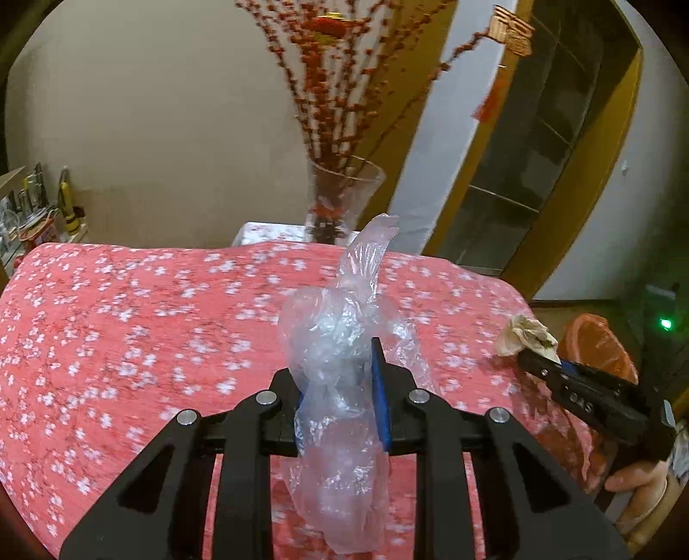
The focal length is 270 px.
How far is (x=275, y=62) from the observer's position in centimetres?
48.0

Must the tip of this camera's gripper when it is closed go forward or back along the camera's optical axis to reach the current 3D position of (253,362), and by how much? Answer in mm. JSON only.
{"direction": "forward", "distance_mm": 40}

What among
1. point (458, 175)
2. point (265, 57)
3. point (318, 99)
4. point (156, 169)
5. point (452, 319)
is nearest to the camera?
point (452, 319)

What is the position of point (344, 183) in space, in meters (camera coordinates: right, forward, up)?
(0.002, 0.406, 0.155)

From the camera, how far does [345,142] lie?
0.385m

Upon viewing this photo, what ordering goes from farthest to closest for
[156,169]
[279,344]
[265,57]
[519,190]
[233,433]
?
[519,190] > [156,169] > [265,57] > [279,344] > [233,433]

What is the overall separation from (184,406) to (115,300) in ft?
0.390

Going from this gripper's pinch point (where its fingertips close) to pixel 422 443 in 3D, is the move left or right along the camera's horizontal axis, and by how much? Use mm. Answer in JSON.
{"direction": "right", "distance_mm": 22}

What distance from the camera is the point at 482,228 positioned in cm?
135.0

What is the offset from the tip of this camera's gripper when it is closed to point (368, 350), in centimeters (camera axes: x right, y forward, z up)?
(1.1, -2.2, 0.6)

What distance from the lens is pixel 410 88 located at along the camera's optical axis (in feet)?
1.810

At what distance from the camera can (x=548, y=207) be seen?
1.225 meters

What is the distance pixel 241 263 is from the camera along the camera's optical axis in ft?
0.737

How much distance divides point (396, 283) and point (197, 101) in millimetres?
686

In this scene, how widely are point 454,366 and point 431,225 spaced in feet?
2.561

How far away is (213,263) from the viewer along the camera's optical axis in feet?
0.721

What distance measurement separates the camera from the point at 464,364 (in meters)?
0.211

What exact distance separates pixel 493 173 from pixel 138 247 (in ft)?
5.249

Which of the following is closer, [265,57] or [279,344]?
[279,344]

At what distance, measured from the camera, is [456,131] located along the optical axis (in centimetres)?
66.4

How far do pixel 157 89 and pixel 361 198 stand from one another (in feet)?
2.103

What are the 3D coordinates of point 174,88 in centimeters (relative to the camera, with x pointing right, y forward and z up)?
(-44.4, 45.2, 50.3)

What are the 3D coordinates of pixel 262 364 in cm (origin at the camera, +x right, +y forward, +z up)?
(-5.6, 17.2, -5.8)

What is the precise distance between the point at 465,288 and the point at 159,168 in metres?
0.829

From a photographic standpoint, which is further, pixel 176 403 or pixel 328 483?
pixel 176 403

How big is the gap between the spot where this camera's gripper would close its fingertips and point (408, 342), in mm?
33

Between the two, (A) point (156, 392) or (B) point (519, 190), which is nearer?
(A) point (156, 392)
